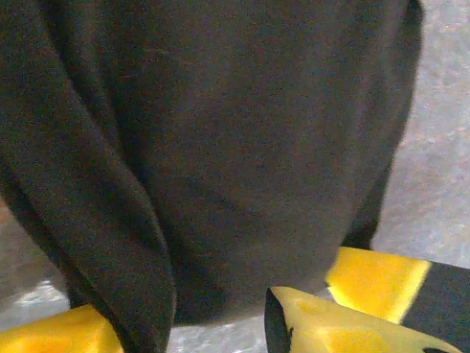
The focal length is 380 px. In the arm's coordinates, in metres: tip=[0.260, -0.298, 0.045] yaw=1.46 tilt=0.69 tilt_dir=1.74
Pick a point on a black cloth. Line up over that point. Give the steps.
Black cloth: at (191, 103)
Going straight down, the gripper lands at: (158, 280)
Error right in the picture ≈ 0.024 m
Error up in the picture ≈ 0.047 m
Picture right, in the arm's axes = (cos(yaw), sin(yaw)) = (cos(1.46), sin(1.46)) = (0.111, 0.994)
Picture up, in the arm's axes = (-sin(yaw), cos(yaw)) = (-0.994, 0.111)
Move = error right × picture right + error up × picture up = 0.024 × (0.111, 0.994) + 0.047 × (-0.994, 0.111) = (-0.044, 0.029) m
Target = tip + move = (0.260, -0.298) + (-0.044, 0.029) = (0.216, -0.269) m
Distance to move = √((-0.044)² + 0.029²) = 0.053 m
Lined up before moving (within 0.02 m)? 0.053 ≥ 0.02, so no
